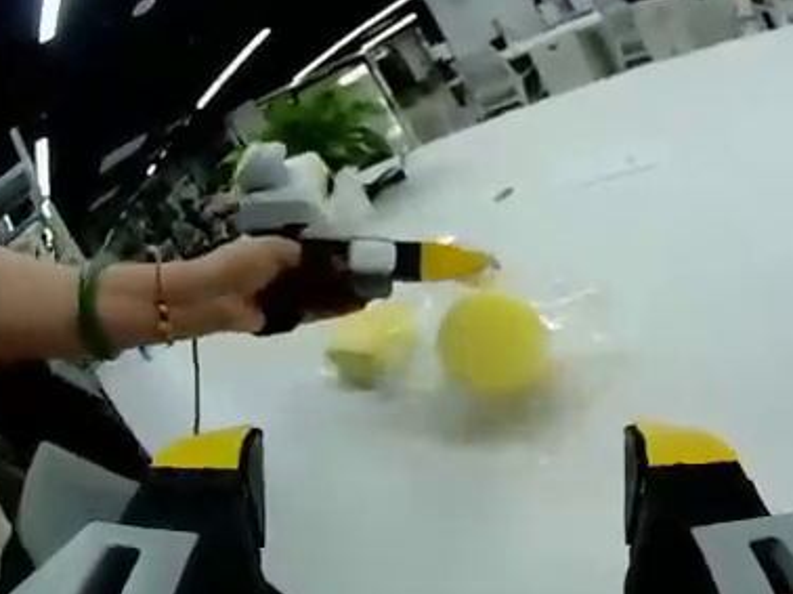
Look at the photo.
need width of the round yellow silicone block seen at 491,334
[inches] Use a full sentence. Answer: The real width of the round yellow silicone block seen at 491,334 is roughly 3.1 inches.
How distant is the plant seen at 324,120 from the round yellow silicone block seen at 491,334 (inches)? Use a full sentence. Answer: Measured in 3D, the distance from the round yellow silicone block seen at 491,334 to the plant seen at 324,120 is 28.6 inches.
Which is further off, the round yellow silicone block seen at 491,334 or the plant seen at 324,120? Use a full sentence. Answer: When the round yellow silicone block seen at 491,334 and the plant seen at 324,120 are compared by camera distance, the farther is the plant.
